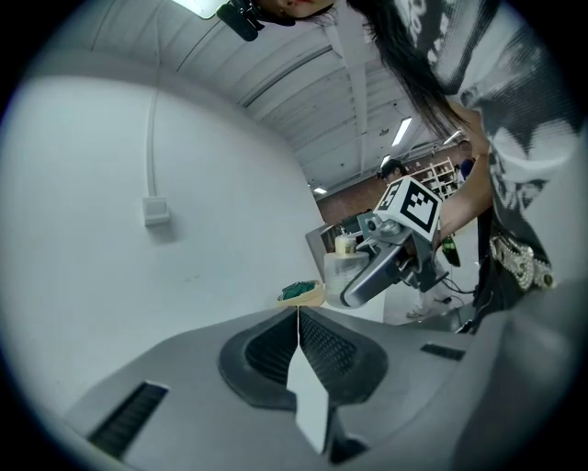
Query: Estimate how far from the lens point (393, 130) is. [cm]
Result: 254.9 cm
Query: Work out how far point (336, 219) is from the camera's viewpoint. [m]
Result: 4.708 m
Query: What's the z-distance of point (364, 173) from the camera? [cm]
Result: 462.9 cm
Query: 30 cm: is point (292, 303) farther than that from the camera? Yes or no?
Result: Yes
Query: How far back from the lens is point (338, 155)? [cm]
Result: 326.5 cm
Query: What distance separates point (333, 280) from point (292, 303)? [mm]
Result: 428 mm
